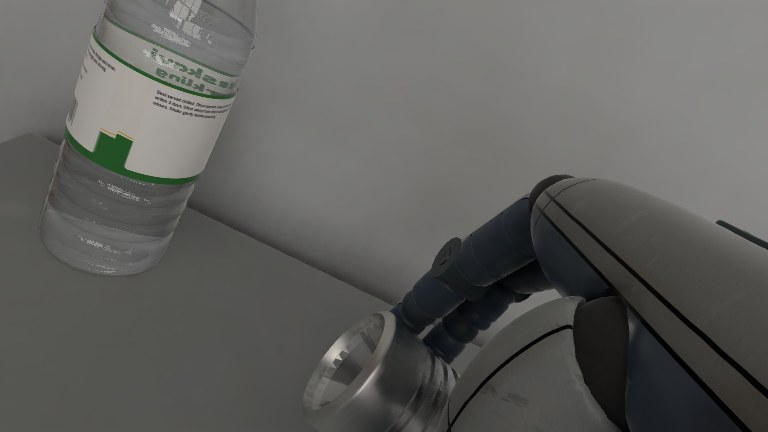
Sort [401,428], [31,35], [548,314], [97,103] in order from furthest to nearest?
[31,35] > [97,103] > [401,428] > [548,314]

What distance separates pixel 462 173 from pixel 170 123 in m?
0.198

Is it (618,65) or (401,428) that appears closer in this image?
(401,428)

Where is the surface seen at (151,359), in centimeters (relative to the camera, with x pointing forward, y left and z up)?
(22.5, 10.7, -6.6)

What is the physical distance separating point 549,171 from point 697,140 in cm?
10.0

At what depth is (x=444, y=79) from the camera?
317 mm

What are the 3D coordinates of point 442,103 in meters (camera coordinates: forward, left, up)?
(0.324, -0.039, 0.075)

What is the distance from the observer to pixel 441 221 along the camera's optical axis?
1.180 feet

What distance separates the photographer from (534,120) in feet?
1.076

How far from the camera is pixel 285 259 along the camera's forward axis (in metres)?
0.350

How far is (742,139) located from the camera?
33.2 cm

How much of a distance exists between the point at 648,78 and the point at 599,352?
0.983 feet

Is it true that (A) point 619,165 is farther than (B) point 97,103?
Yes

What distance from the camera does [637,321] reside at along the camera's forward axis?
7.1 cm

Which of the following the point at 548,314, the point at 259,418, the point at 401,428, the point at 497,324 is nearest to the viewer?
the point at 548,314

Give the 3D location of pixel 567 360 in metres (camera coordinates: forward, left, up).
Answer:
(0.076, -0.028, -0.022)

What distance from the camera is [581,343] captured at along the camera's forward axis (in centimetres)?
7.7

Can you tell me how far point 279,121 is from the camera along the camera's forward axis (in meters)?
0.330

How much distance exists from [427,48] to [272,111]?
0.361 ft

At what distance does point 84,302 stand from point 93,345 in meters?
0.027

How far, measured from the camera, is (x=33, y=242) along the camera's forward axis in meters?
0.246

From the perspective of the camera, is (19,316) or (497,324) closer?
(19,316)

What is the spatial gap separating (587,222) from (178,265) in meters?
0.251
